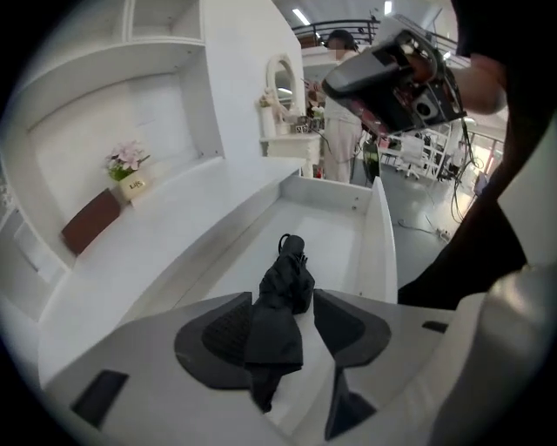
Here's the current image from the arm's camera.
- Out of the umbrella at (x=280, y=300) and the surface at (x=197, y=280), which is closer in?
- The umbrella at (x=280, y=300).
- Does the surface at (x=327, y=164) lie beyond 20 inches of the camera?
- Yes.
- distance from camera to the surface at (x=349, y=251)?
- Approx. 10.8 inches.
- how far past the surface at (x=233, y=152) is the surface at (x=328, y=167), depth-wise
- Approx. 9.0 inches.
- Range to the surface at (x=205, y=297)?
- Approx. 8.7 inches.
- From the camera, how far is the surface at (x=178, y=135)?
- Approx. 18.7 inches.
- Straight-line distance, the umbrella at (x=280, y=300) to the surface at (x=328, y=167)?
- Approx. 44.1 inches.
